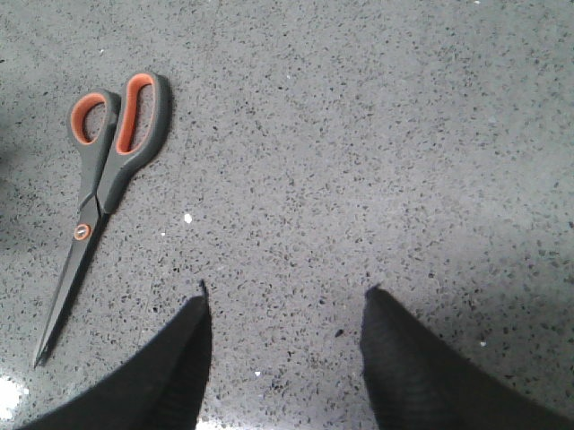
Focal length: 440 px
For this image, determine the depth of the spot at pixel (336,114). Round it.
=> 27 centimeters
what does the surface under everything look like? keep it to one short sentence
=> it's a grey surface with dark speckles, like stone.
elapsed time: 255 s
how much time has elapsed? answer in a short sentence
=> 255 seconds have elapsed.
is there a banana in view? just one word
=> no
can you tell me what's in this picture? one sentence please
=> a pair of grey and orange scissors lies closed on a speckled grey surface, with two dark gripper fingers at the bottom edge.
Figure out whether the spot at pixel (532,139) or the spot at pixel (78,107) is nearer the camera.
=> the spot at pixel (532,139)
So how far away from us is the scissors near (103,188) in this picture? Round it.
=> 28 centimeters
